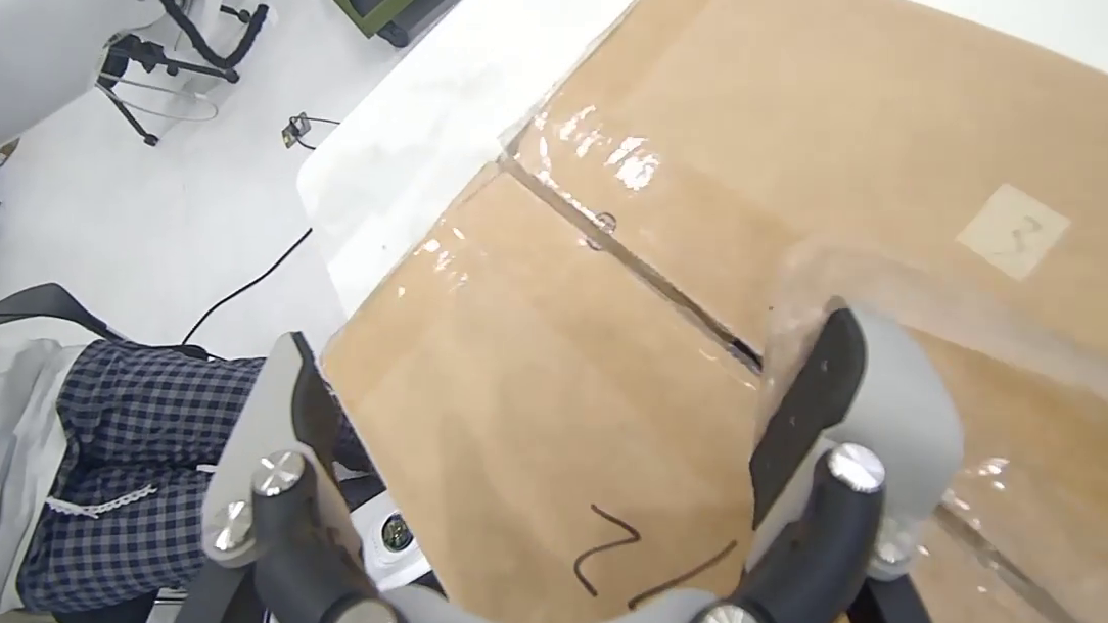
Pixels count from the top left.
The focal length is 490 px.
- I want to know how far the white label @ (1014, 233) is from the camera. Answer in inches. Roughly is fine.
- 5 in
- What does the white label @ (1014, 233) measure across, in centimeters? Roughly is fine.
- 2 cm
